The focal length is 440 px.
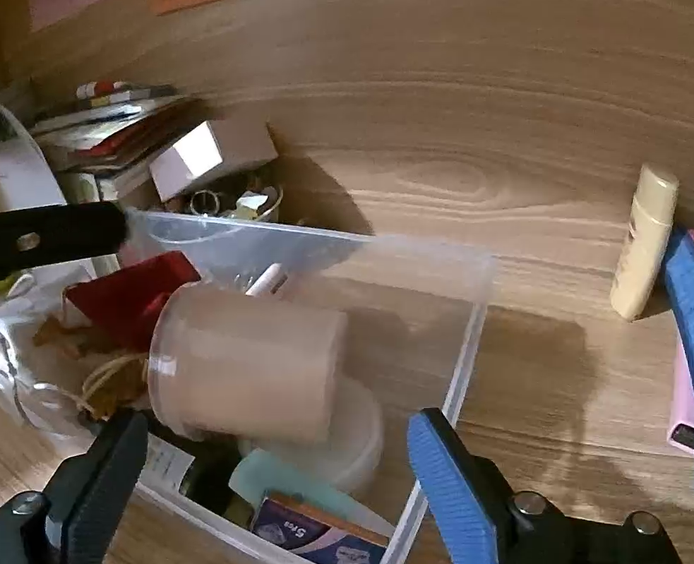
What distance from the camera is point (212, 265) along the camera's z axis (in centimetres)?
28.8

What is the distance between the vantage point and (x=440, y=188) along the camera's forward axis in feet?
1.037

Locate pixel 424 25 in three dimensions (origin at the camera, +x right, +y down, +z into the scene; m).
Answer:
(0.057, -0.167, 0.250)

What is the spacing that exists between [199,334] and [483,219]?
0.239 m

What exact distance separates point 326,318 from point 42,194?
0.907ft

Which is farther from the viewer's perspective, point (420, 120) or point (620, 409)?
point (420, 120)

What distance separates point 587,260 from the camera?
299 millimetres

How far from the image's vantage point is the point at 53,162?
0.269 m

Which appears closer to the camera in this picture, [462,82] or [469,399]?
[469,399]

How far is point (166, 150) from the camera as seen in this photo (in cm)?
29.3

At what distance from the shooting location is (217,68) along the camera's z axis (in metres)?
0.314

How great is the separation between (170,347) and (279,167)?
238 millimetres

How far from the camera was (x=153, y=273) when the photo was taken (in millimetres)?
214

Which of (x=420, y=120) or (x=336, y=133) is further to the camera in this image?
(x=336, y=133)

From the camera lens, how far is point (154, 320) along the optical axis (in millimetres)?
192

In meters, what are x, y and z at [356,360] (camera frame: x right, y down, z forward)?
(0.006, 0.046, 0.256)

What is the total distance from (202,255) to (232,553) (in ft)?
0.628
